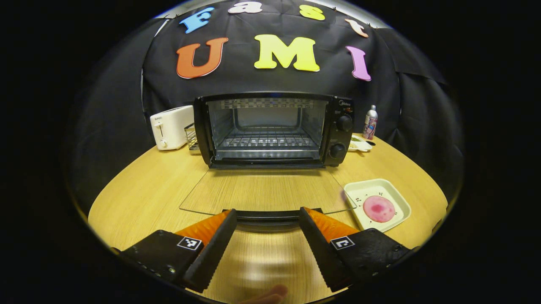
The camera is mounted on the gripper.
The estimated depth of the spot at pixel 164,197 from the camera is 20.6 centimeters.
The estimated depth of the spot at pixel 240,190 from the camera is 24.4 centimeters.
The estimated depth of the spot at pixel 331,163 from the camera is 28.4 centimeters.
The estimated depth of the spot at pixel 282,70 from the camera is 52.7 centimeters.
